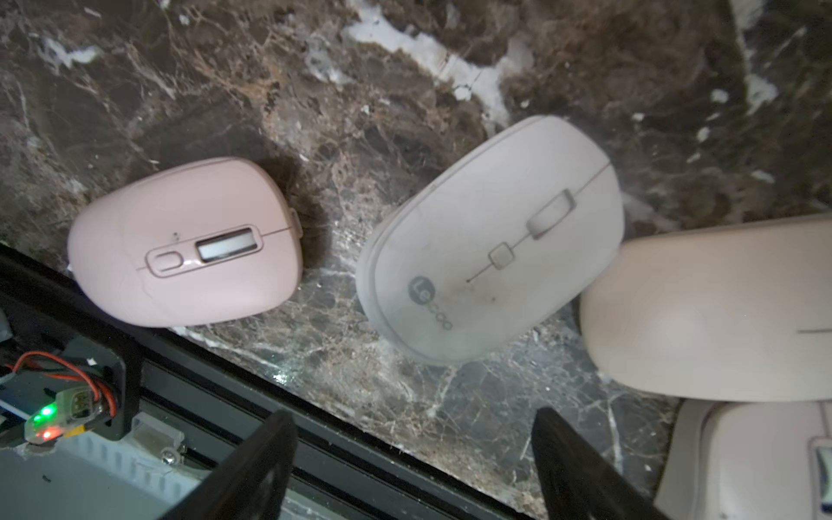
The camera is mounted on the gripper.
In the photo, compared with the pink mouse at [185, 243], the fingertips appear lower.
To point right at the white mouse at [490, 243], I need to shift 23 mm to the right and 51 mm up.
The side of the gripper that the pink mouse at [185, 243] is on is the left.
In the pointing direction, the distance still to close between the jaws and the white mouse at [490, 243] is 20 mm.
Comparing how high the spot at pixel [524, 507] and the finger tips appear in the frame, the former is lower.
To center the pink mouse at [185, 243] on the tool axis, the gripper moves 82 mm to the left and 46 mm up.
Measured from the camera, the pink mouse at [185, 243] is 103 mm away.
